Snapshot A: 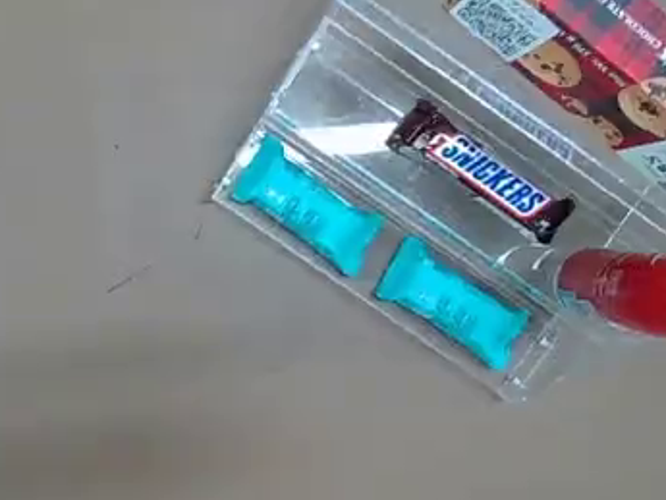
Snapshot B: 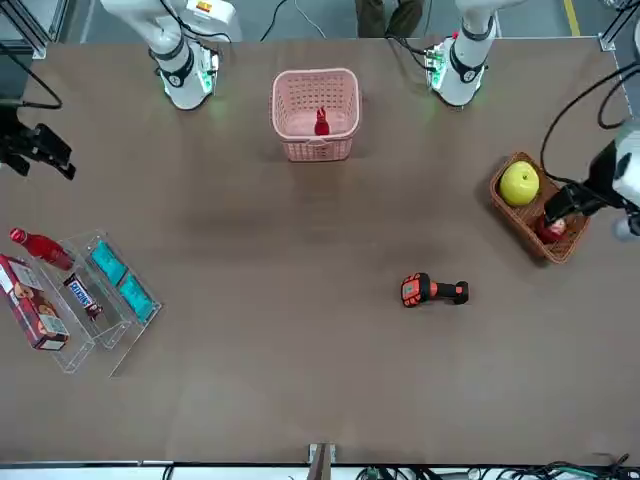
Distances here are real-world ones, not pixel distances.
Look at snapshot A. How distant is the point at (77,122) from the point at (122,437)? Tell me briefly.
Around 27.3 cm, point to point.
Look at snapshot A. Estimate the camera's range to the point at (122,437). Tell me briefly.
Roughly 62.5 cm from the viewpoint.
